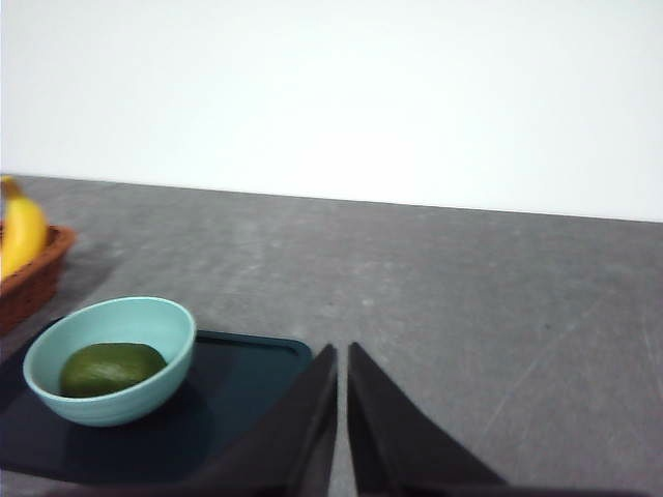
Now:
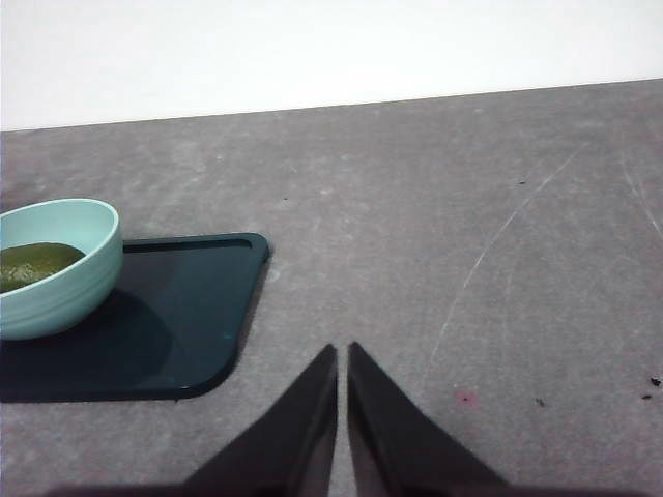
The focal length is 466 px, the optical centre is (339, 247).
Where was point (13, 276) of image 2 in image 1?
[103, 375]
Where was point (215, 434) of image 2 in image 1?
out of view
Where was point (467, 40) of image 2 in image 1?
[514, 166]
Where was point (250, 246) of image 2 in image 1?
[295, 355]
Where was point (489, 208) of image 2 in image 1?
[514, 350]
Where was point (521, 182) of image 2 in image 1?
[547, 326]
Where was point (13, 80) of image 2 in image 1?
[103, 139]
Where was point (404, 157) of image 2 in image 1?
[442, 276]
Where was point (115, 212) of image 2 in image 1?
[191, 319]
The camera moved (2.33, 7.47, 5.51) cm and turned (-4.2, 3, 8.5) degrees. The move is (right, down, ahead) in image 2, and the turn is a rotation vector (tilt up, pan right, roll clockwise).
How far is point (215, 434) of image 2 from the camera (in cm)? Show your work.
In image 1: out of view, so can't triangulate
Depth ≈ 24.2 cm
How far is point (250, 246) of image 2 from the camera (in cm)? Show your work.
In image 1: (295, 355)
Lens distortion: small
With the camera's turn undone = (295, 355) rotated by (4.2, -3, -8.5) degrees = (285, 327)
Shift in y = 327 - 246 = 81 px
Pixels from centre = 327 - 247 = 80 px
Depth = (focal length * move down - pixels from centre * move ahead) / shift = (466 * 7.47 - 80 * 5.51) / 81 = (3481.02 - 440.8) / 81 = 3040.22 / 81 = 37.5 cm
